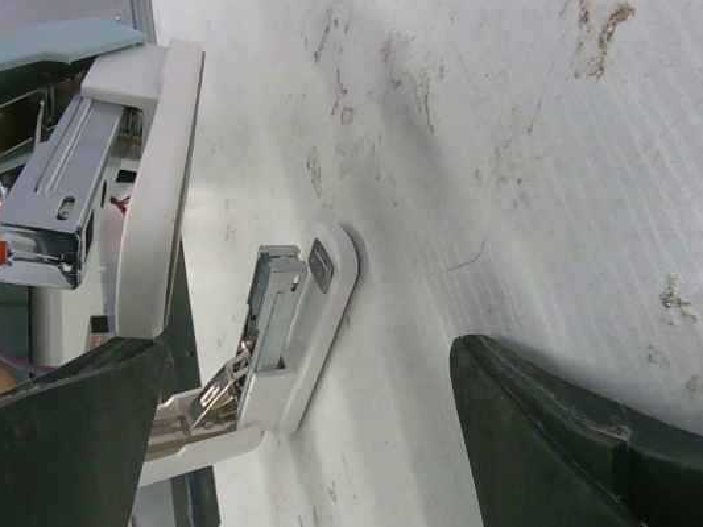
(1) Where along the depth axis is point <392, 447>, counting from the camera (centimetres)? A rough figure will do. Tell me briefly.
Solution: The distance between the lens and point <392, 447> is 19 centimetres.
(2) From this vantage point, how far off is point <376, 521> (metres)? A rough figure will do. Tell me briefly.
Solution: Measured from the camera, point <376, 521> is 0.20 metres away.
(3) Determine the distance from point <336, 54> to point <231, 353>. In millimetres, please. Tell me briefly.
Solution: Taking depth into account, point <336, 54> and point <231, 353> are 194 millimetres apart.
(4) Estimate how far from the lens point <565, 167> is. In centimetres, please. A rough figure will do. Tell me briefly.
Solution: The distance between the lens and point <565, 167> is 13 centimetres.
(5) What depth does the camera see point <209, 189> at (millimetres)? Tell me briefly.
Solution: The camera is separated from point <209, 189> by 382 millimetres.
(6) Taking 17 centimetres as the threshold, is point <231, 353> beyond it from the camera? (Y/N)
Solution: Y
